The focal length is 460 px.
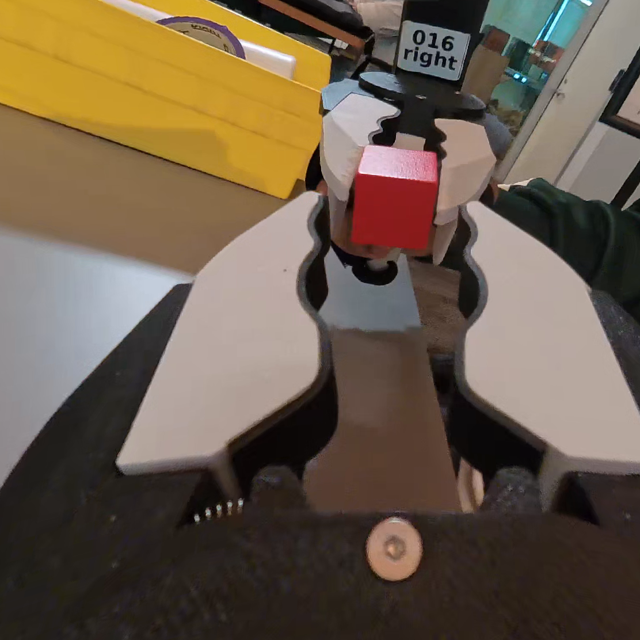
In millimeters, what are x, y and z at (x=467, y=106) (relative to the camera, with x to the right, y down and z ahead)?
(79, -114, 220)

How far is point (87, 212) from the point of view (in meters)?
0.302

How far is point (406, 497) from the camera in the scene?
22.3cm

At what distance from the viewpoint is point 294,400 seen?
75mm

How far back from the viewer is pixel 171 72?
33.1 centimetres

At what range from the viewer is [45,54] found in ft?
1.088

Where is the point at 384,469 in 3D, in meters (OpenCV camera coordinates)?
(0.034, 0.066, 0.231)

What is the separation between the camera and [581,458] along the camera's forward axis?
0.062 m

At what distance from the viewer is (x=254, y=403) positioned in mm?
76

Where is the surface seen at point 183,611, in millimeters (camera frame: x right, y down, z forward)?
(-12, 27, 55)

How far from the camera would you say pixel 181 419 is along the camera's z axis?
0.250ft

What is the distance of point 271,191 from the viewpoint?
39.9 cm

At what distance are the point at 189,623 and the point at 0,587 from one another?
24mm
